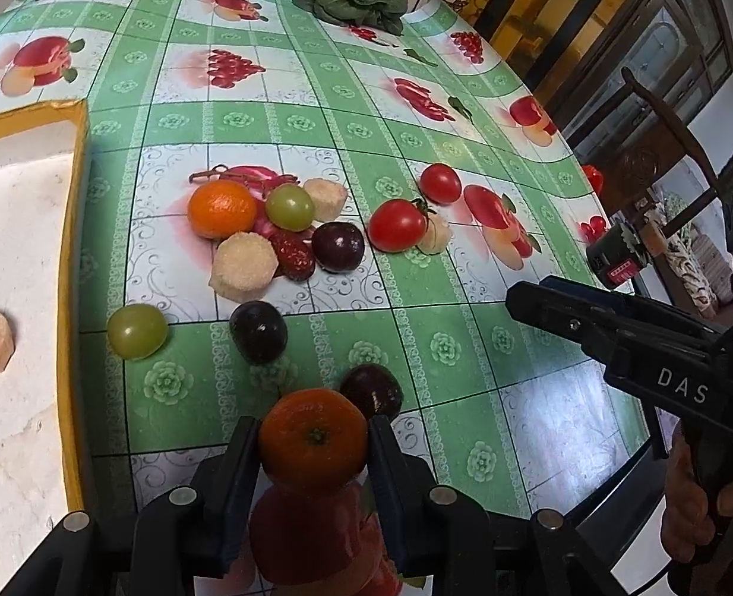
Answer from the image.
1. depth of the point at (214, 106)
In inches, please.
About 9.5 in.
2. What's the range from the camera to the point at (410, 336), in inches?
About 8.0 in.
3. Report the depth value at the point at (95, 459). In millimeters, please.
About 108 mm.
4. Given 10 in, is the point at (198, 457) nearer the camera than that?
Yes.
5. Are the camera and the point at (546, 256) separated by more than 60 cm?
No.
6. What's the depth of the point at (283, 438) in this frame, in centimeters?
About 9.8 cm.
